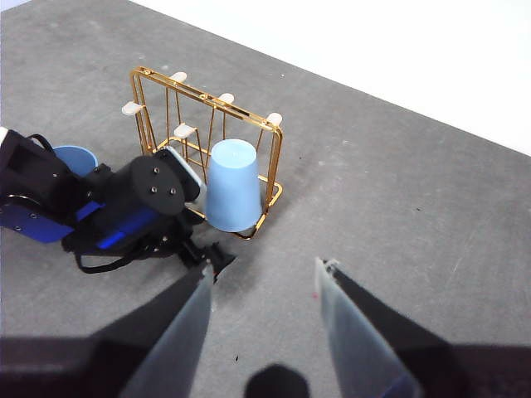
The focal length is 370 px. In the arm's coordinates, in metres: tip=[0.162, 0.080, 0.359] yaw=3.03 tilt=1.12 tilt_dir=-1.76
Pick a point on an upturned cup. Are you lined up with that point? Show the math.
Upturned cup: pixel (231, 196)
Spot straight below the gripper: below the image
Error right in the image ≈ -0.012 m
Error up in the image ≈ 0.248 m
Image right, in the arm's axes = (cos(yaw), sin(yaw)) = (cos(3.03), sin(3.03)) = (-0.994, 0.111)
Image up, in the arm's axes = (-sin(yaw), cos(yaw)) = (-0.111, -0.994)
Move = error right × image right + error up × image up = -0.012 × (-0.994, 0.111) + 0.248 × (-0.111, -0.994) = (-0.016, -0.248) m
New position = tip + move = (0.162, 0.080) + (-0.016, -0.248) = (0.146, -0.168) m
Distance to move = √((-0.016)² + (-0.248)²) = 0.249 m
Lined up (within 0.02 m)? 0.249 ≥ 0.02, so no
